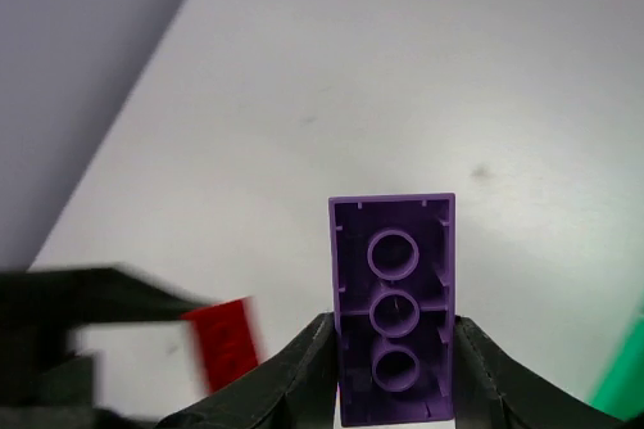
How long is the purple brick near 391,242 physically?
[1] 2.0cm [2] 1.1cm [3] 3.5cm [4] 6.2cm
[4] 6.2cm
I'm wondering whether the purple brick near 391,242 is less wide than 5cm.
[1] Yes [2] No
[1] Yes
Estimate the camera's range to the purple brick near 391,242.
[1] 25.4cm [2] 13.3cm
[2] 13.3cm
